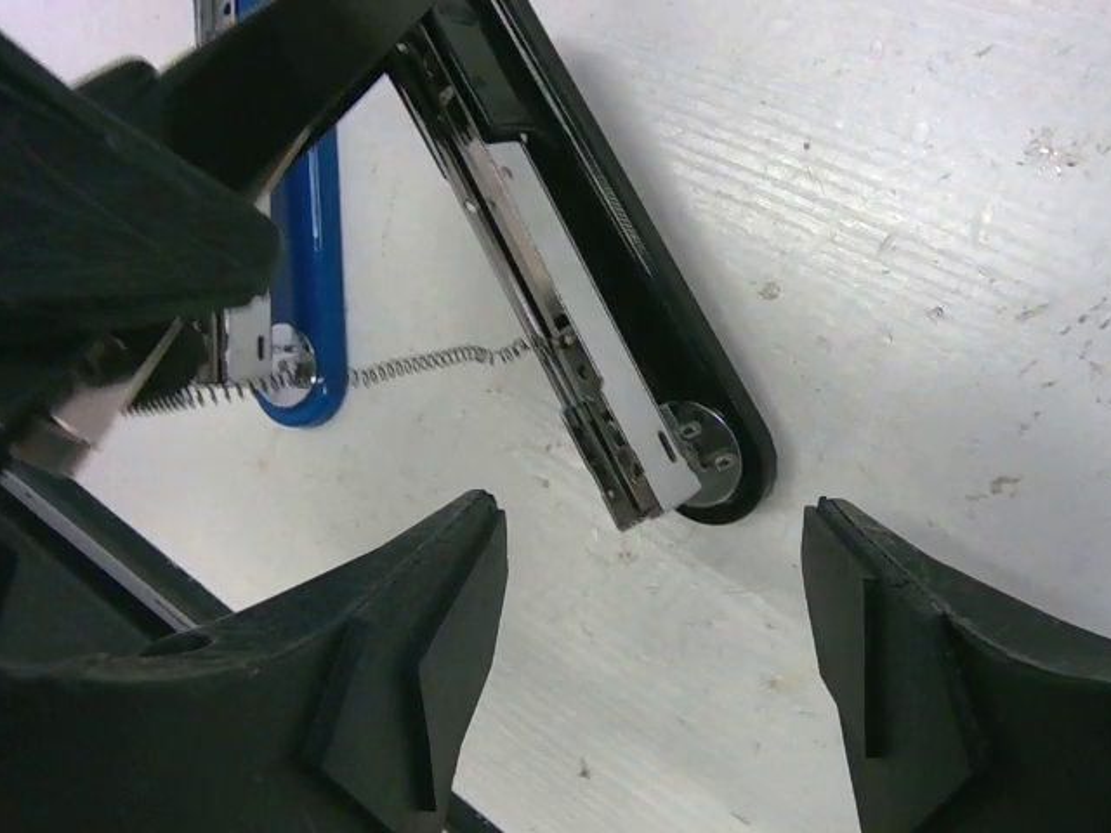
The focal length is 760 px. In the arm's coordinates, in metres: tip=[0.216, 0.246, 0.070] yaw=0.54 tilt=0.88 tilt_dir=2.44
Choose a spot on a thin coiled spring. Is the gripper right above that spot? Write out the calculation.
Thin coiled spring: pixel (481, 354)
Going straight down, the gripper lands at: (703, 485)
Gap right in the picture ≈ -0.085 m
Gap up in the picture ≈ 0.032 m
Picture right, in the arm's axes = (cos(yaw), sin(yaw)) = (cos(0.54), sin(0.54)) = (0.858, 0.514)
Picture up, in the arm's axes = (-sin(yaw), cos(yaw)) = (-0.514, 0.858)
Move = gap right × picture right + gap up × picture up = -0.085 × (0.858, 0.514) + 0.032 × (-0.514, 0.858) = (-0.089, -0.016) m
Target = tip + move = (0.216, 0.246) + (-0.089, -0.016) = (0.127, 0.230) m
Distance to move = √((-0.089)² + (-0.016)²) = 0.090 m
Lined up (within 0.02 m)? 0.090 ≥ 0.02, so no
